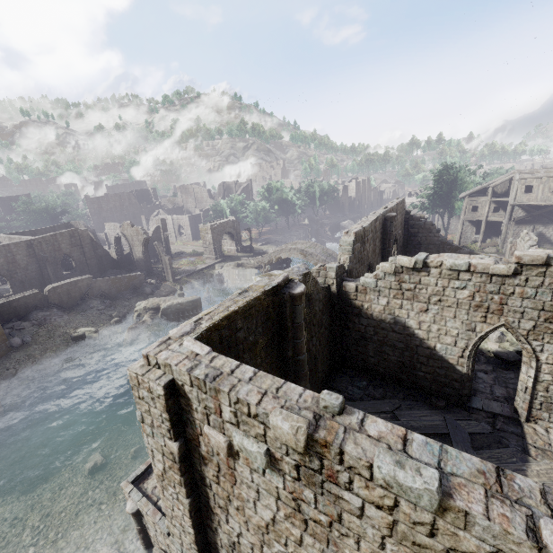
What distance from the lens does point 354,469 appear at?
3.82 m

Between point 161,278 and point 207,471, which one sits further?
point 161,278

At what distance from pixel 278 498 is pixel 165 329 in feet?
91.5

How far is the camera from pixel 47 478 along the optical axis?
15253 millimetres

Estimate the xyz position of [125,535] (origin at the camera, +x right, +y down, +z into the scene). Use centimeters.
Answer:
(-623, 1064, 1189)

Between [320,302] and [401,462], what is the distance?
9710 mm

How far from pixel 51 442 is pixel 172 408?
18.1m

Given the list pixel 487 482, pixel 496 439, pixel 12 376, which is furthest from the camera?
pixel 12 376

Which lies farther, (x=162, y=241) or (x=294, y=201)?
(x=294, y=201)

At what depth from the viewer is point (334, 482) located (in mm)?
4121

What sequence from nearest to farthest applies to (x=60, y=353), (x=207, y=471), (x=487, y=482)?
(x=487, y=482)
(x=207, y=471)
(x=60, y=353)

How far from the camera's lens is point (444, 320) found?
11955mm

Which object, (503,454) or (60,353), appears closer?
(503,454)

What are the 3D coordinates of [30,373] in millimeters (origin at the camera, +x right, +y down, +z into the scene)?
(-19341, 7654, 22516)

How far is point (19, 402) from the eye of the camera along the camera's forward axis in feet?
66.3

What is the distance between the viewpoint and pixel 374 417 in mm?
4229

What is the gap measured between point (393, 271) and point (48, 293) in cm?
3269

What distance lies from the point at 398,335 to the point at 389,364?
1.68m

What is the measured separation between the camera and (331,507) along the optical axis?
434cm

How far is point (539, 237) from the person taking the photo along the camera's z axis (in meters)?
34.8

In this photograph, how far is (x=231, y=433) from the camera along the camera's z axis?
208 inches

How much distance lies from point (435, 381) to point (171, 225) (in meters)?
64.8

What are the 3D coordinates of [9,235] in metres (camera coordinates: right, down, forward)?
(-35.33, -5.42, 37.54)
